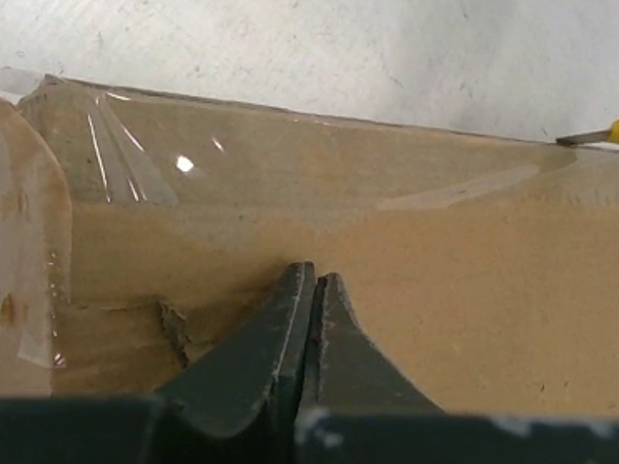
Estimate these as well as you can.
(1) Distance of the point at (238, 87) from the lens? Answer in a sentence.
Solution: The estimated depth of the point at (238, 87) from the camera is 214 mm.
(2) How much farther away does the point at (538, 368) sit than the point at (137, 250)? Answer in a sentence.
Solution: Subtracting the depth of the point at (137, 250) from that of the point at (538, 368) gives 66 mm.
(3) Say the depth of the point at (57, 187). Answer in a sentence.
Solution: The camera sees the point at (57, 187) at a depth of 128 mm.
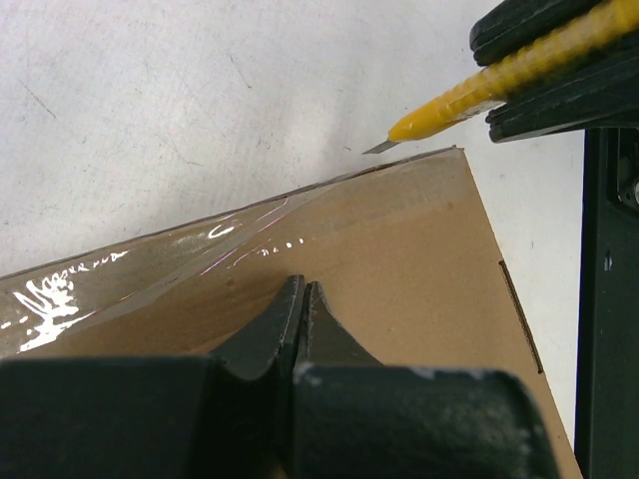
(4) Distance of the point at (552, 35) from the lens? Answer in a sentence.
Solution: The estimated depth of the point at (552, 35) from the camera is 102 mm.
(5) How much farther away does the point at (209, 35) sit than the point at (563, 74)? Answer in a sentence.
Solution: Subtracting the depth of the point at (563, 74) from that of the point at (209, 35) gives 116 mm.
(6) Say the depth of the point at (530, 285). Answer in a sentence.
Solution: The camera sees the point at (530, 285) at a depth of 289 mm.
